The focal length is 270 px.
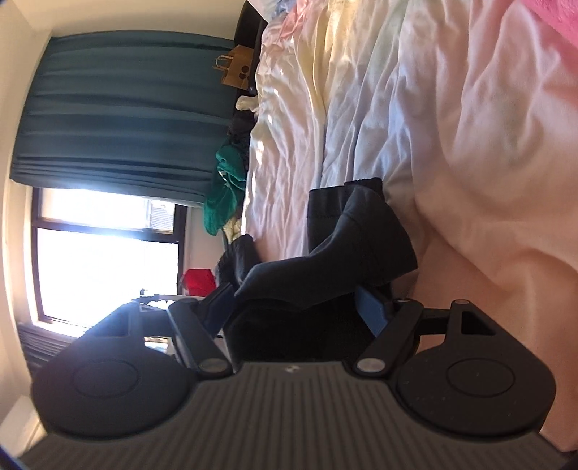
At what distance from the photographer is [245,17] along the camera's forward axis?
128.8cm

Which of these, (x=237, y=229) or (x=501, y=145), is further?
(x=237, y=229)

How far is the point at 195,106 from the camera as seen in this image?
1.630m

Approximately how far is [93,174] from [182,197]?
0.675m

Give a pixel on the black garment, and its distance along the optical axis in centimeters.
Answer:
(361,235), 14.0 centimeters

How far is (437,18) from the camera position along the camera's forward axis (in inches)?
6.01

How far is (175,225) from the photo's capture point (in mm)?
1818

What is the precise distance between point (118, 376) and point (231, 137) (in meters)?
1.501

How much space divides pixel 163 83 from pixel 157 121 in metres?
0.294

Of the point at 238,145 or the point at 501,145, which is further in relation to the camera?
the point at 238,145

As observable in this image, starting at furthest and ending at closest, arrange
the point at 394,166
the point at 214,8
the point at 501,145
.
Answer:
1. the point at 214,8
2. the point at 394,166
3. the point at 501,145

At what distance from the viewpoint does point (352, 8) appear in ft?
0.981

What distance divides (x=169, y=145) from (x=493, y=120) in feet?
5.937

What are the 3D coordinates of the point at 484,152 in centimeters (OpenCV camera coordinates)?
(12.0, -4.6, 13.4)

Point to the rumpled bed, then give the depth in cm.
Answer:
[415,109], 19.0 cm

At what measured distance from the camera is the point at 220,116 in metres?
1.689

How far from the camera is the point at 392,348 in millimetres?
62

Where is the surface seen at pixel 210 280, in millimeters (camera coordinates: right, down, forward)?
(-482, 311, 1480)

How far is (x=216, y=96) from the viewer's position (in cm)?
167.0
